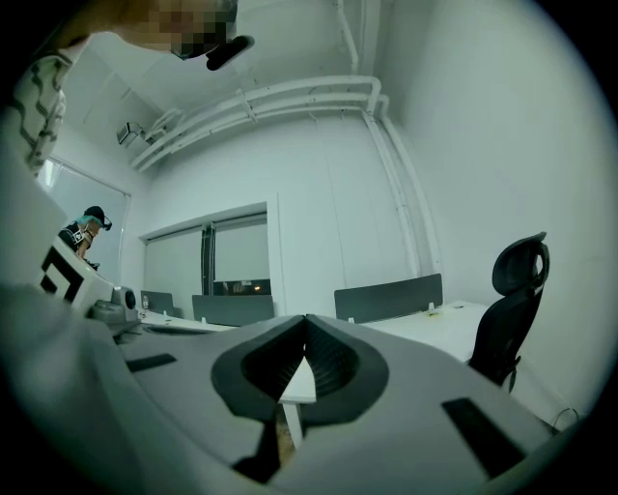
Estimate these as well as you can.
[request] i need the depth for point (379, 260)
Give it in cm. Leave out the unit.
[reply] 103.8
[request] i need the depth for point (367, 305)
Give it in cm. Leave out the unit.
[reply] 89.3
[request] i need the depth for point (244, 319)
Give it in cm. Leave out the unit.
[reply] 100.9
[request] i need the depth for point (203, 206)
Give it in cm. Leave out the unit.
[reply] 135.7
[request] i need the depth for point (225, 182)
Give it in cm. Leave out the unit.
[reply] 136.8
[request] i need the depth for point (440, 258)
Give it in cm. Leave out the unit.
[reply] 89.4
